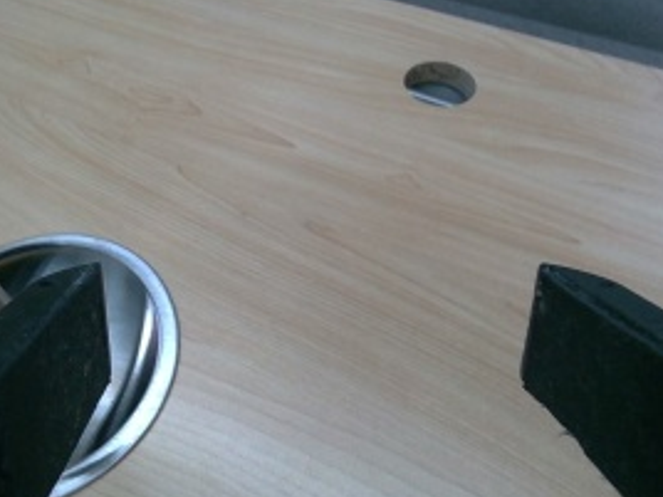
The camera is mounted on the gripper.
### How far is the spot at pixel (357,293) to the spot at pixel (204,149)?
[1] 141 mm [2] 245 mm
1

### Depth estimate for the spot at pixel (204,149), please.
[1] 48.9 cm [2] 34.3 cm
2

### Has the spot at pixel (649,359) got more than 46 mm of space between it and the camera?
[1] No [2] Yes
2

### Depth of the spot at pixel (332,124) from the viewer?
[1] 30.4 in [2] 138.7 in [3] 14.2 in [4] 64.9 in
3

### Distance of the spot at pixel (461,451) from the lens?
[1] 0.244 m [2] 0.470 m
1

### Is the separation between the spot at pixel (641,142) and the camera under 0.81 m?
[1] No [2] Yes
2

